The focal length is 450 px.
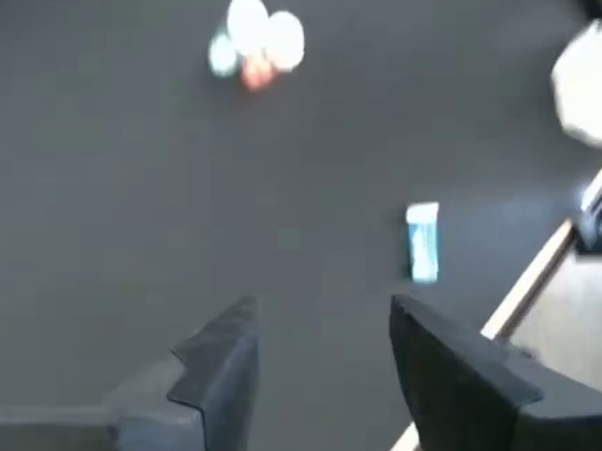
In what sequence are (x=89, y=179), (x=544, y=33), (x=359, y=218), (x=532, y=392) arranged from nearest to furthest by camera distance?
1. (x=532, y=392)
2. (x=89, y=179)
3. (x=359, y=218)
4. (x=544, y=33)

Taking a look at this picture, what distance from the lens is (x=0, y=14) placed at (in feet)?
0.911

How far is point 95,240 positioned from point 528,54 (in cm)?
50.1

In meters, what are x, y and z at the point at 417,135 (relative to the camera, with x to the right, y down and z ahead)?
(0.113, -0.087, 0.442)

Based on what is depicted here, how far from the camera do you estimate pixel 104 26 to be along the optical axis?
30.7 centimetres

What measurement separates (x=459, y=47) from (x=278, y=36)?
0.251m

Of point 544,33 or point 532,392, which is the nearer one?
point 532,392

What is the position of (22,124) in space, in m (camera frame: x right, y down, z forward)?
(-0.180, -0.065, 0.281)

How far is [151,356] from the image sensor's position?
1.024ft

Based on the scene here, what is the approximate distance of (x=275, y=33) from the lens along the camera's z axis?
0.995 ft

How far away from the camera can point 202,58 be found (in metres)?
0.340

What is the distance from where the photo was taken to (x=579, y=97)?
1.653 feet

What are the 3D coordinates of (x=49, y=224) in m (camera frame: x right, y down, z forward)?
(-0.166, -0.001, 0.285)

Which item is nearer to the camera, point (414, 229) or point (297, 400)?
point (297, 400)

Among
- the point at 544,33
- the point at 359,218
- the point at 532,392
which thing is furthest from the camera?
the point at 544,33

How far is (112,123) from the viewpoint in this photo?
30.7cm

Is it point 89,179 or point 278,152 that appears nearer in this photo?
point 89,179

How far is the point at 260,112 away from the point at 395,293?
0.205 meters

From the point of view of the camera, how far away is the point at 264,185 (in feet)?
1.185

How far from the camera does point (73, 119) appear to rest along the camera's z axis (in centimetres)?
29.6

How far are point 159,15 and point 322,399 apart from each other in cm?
33.1

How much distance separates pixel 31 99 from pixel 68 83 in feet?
0.086

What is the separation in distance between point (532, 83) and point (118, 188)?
1.534 ft
